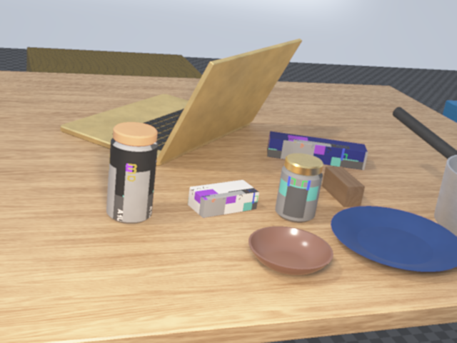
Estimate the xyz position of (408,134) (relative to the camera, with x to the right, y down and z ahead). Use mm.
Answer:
(410, -84, 1501)

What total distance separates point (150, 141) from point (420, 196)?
0.532 m

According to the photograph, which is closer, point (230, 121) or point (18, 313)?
point (18, 313)

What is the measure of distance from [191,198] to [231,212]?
2.60 inches

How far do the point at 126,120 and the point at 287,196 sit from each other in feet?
1.485

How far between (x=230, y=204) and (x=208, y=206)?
0.039 m

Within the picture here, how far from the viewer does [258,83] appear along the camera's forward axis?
1275 millimetres

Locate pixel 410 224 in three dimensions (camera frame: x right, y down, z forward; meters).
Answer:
(0.286, 0.082, 1.031)

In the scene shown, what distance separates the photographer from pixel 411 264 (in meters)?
0.921

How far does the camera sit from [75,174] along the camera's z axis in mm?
1072

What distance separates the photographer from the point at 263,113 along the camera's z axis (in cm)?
151.2

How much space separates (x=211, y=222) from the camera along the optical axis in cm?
97.3

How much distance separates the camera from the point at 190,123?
112.5cm

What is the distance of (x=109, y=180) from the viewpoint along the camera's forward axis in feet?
3.029

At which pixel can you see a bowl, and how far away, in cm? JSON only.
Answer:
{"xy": [290, 250], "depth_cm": 91.7}

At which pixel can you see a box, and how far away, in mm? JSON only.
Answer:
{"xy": [318, 148], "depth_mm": 1243}

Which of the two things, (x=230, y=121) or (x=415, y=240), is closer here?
(x=415, y=240)

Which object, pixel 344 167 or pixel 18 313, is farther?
pixel 344 167

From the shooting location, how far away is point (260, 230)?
91.3cm
